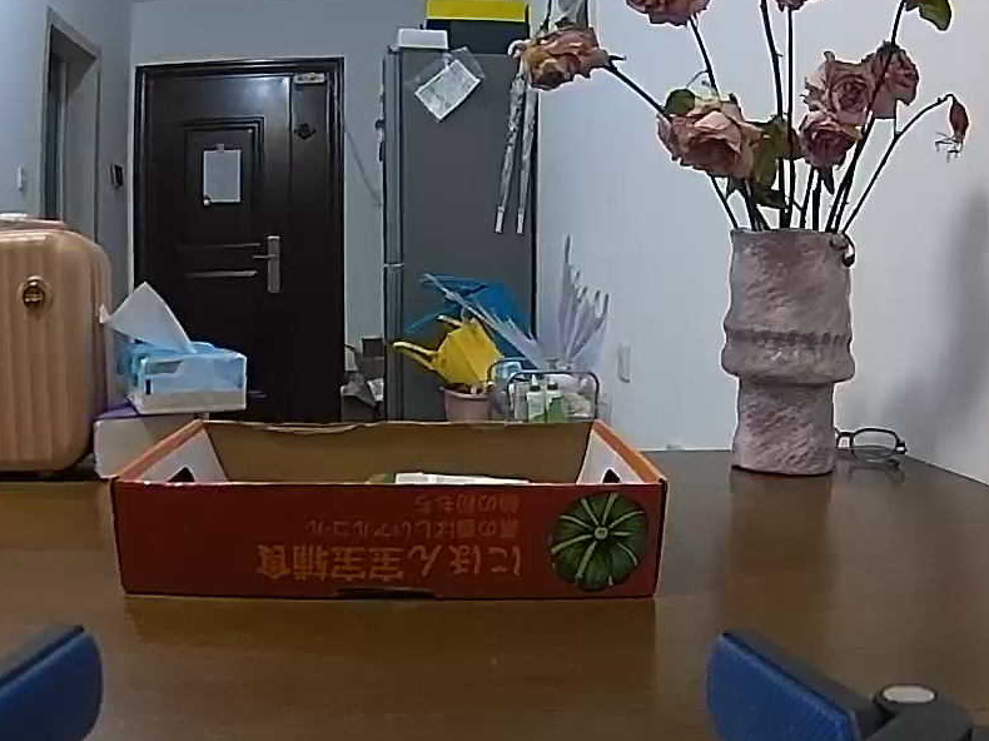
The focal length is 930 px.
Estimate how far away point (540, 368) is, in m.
2.661
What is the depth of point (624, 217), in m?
2.197
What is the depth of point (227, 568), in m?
0.529
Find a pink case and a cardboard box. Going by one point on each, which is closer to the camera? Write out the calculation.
Pink case: at (4, 294), depth ≈ 79.8 cm
Cardboard box: at (233, 508), depth ≈ 52.1 cm
Depths: 52.1 < 79.8
Closer to the camera: cardboard box
